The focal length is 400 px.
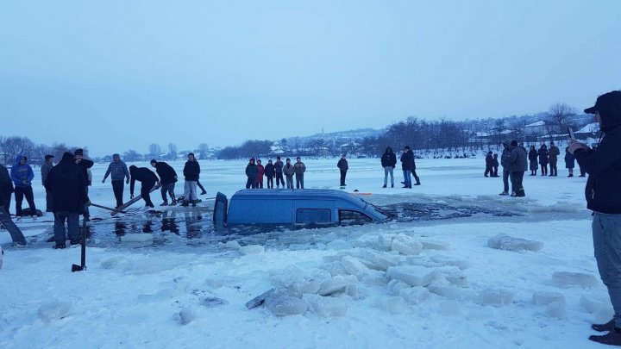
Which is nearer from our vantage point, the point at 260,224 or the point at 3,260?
the point at 3,260

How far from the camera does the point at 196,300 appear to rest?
15.4 ft

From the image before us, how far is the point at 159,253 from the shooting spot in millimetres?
7277

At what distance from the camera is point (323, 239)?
7773 mm

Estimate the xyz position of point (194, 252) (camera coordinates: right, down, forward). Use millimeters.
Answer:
(-2101, 1422, 7223)

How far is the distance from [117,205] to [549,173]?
23.2 m

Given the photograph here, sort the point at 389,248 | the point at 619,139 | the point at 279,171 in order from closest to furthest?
the point at 619,139 → the point at 389,248 → the point at 279,171

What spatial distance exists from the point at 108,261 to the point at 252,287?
108 inches

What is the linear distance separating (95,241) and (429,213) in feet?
28.8

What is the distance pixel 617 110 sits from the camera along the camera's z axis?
335cm

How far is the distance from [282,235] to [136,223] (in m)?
5.21

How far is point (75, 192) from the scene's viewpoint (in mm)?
7625

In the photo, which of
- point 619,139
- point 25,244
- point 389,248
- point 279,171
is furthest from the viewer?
point 279,171

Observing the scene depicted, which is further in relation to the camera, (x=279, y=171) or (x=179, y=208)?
(x=279, y=171)

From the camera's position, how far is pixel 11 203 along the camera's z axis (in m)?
16.6

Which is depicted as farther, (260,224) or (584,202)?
(584,202)

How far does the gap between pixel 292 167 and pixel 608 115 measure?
16245mm

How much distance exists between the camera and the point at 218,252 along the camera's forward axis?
7.16m

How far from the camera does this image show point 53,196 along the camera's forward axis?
754cm

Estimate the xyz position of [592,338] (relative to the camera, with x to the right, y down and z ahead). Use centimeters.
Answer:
(245, 142, 345)

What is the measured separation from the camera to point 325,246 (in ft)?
23.5

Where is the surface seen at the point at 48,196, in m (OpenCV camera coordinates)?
(-7.02, 0.58, 10.70)

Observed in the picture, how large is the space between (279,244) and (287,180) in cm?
1185
